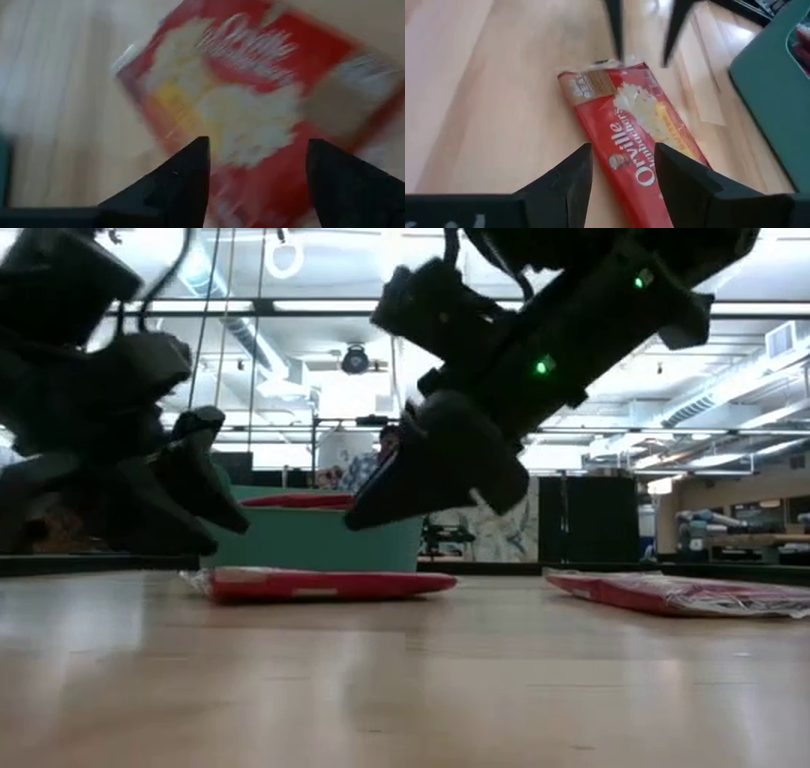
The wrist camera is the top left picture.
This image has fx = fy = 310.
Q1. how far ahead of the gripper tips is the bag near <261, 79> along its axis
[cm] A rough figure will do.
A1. roughly 4 cm

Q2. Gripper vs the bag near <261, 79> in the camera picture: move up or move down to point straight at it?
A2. up

